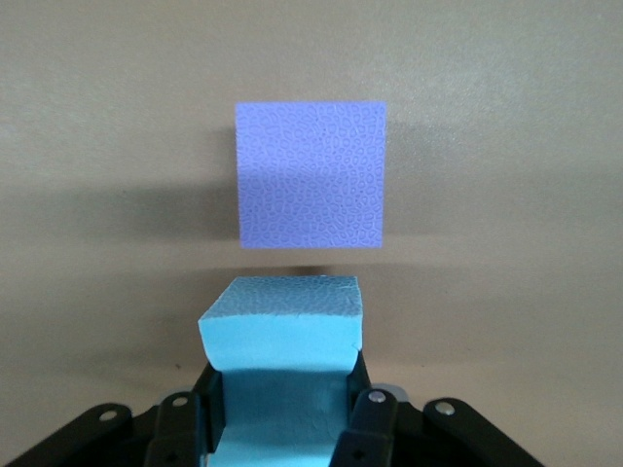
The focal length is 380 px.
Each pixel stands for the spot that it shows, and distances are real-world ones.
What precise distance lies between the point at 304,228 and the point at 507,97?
13.5 centimetres

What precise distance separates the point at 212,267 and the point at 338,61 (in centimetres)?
13.1

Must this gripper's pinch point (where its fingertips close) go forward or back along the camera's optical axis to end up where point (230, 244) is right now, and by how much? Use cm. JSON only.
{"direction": "forward", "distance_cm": 4.9}

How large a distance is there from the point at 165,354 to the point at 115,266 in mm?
61

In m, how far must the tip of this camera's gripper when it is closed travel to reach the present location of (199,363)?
0.089

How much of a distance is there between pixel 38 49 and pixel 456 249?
24.7cm

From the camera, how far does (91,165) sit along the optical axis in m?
0.205

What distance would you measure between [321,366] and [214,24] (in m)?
0.173

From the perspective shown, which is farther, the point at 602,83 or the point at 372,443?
the point at 602,83

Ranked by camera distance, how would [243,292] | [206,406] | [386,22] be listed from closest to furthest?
[206,406] → [243,292] → [386,22]

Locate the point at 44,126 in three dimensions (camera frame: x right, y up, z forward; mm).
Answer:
(-145, 58, 201)

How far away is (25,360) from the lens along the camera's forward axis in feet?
0.746

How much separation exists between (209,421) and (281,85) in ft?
0.521

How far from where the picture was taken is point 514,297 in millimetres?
219

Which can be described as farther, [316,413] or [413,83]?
[413,83]

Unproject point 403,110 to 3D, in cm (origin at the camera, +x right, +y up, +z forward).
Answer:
(4.7, 6.6, 19.9)

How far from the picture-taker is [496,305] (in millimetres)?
220

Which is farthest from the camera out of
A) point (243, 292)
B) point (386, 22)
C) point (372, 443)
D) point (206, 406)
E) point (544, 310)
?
point (544, 310)

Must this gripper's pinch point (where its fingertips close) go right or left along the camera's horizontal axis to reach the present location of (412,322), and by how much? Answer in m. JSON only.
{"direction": "right", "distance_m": 0.069}

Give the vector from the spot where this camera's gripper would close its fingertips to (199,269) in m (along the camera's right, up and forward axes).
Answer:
(-0.055, 0.040, 0.052)

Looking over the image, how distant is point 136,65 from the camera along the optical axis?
195 mm

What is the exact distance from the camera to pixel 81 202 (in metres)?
0.209

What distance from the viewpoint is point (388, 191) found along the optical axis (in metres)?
0.207

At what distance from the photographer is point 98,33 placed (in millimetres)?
191

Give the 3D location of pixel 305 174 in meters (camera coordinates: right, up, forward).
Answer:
(-0.003, 0.023, 0.146)

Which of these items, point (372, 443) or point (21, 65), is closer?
point (372, 443)

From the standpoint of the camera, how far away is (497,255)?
214 mm
